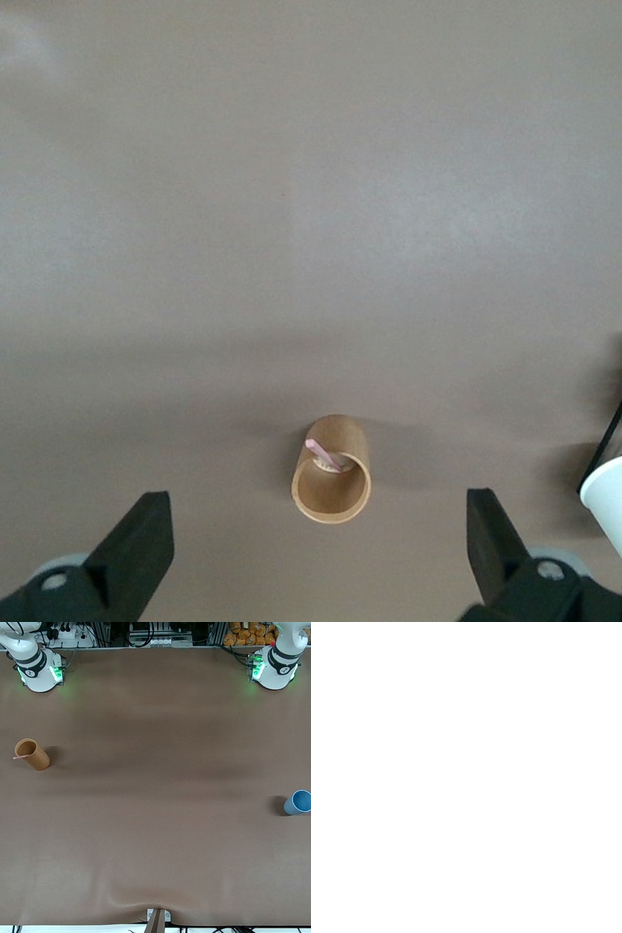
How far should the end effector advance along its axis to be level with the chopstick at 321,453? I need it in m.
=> 0.369 meters
